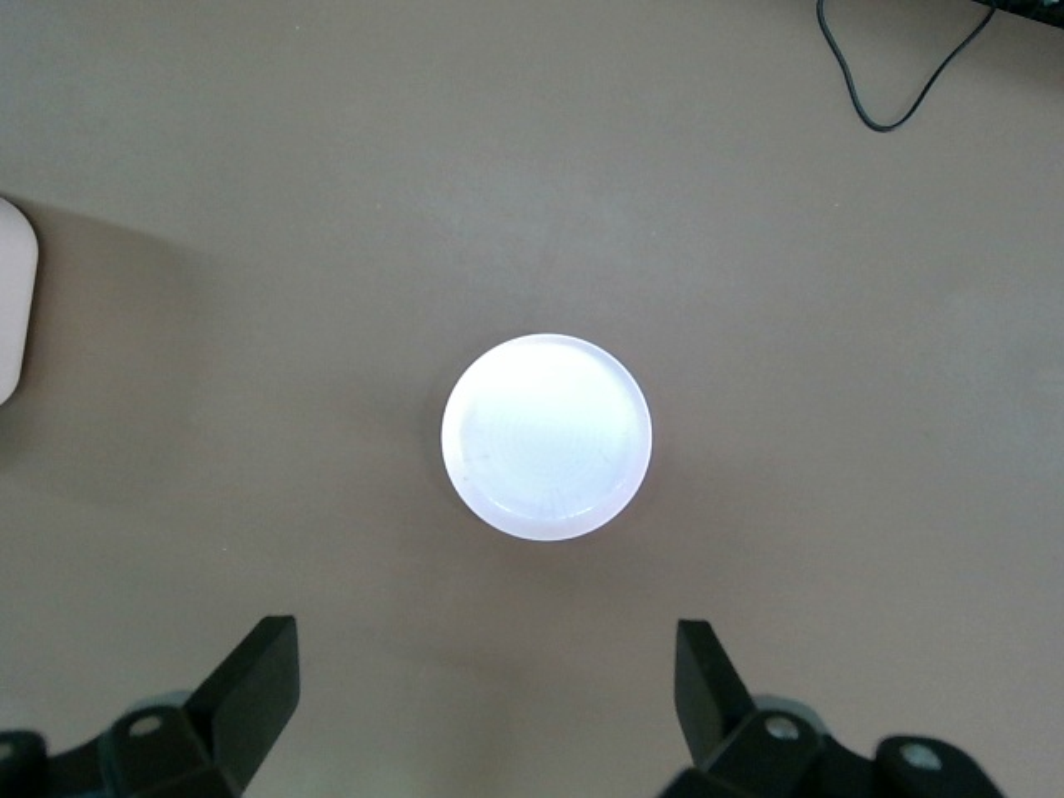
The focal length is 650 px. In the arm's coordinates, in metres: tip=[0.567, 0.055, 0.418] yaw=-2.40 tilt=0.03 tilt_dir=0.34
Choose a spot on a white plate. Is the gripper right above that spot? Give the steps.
White plate: pixel (544, 439)
Spot straight below the gripper: (531, 419)
Error right in the image ≈ 0.012 m
Error up in the image ≈ -0.018 m
Image right, in the arm's axes = (cos(yaw), sin(yaw)) = (cos(-2.40), sin(-2.40)) = (-0.737, -0.675)
Image up, in the arm's axes = (-sin(yaw), cos(yaw)) = (0.675, -0.737)
Move = error right × image right + error up × image up = 0.012 × (-0.737, -0.675) + (-0.018) × (0.675, -0.737) = (-0.021, 0.005) m
Target = tip + move = (0.567, 0.055) + (-0.021, 0.005) = (0.546, 0.060) m
Length of the move = √((-0.021)² + 0.005²) = 0.022 m
Lined up (within 0.02 m)? 0.022 ≥ 0.02, so no
